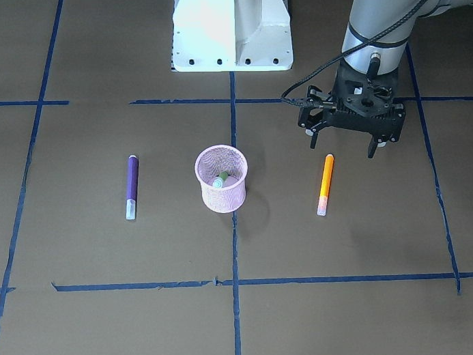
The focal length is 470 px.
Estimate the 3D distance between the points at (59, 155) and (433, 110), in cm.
77.8
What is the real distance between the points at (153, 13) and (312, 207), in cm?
60.3
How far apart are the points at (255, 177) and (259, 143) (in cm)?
7.8
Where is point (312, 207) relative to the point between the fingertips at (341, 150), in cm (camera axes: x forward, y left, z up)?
15.1, 3.1, -8.5
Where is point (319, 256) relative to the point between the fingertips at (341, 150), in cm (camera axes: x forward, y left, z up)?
11.6, 2.3, -17.5
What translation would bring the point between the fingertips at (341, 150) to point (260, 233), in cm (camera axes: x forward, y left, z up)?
13.0, 13.1, -13.4
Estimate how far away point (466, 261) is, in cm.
87.5
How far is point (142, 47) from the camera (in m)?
1.054
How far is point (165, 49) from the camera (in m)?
1.048
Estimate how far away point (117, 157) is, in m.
0.924
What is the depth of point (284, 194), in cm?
90.8
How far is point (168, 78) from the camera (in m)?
1.014
